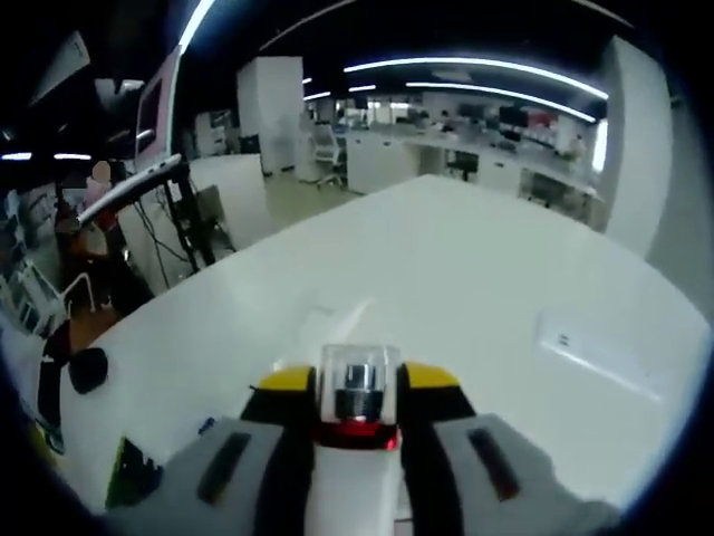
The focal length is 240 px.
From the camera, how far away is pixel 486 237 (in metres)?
0.389

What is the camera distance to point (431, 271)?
1.011 ft

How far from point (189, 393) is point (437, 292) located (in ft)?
0.986

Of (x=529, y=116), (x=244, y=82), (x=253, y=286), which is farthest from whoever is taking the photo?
(x=244, y=82)

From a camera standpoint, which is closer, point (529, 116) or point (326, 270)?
point (326, 270)

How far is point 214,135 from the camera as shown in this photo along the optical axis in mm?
3708

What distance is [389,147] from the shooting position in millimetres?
2270

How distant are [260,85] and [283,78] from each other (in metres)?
0.468

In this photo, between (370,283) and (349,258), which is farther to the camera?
(349,258)

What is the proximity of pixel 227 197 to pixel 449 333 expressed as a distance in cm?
178.1

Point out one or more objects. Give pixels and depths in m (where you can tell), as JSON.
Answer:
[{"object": "white bottle", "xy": [353, 482]}, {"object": "white table", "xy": [469, 279], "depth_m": 0.290}, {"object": "clear cap", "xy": [358, 375]}, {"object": "white card", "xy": [589, 346]}]

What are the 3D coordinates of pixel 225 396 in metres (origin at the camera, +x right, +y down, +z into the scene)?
(-0.117, 0.119, 0.163)

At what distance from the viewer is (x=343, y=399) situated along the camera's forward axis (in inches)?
3.12

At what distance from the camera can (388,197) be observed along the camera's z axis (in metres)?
0.566

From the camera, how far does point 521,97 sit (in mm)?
2721

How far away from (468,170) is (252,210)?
263.0cm

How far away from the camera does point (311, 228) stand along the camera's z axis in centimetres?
42.9

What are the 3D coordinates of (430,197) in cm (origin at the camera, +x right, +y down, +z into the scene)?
(19.2, -17.5, 56.7)
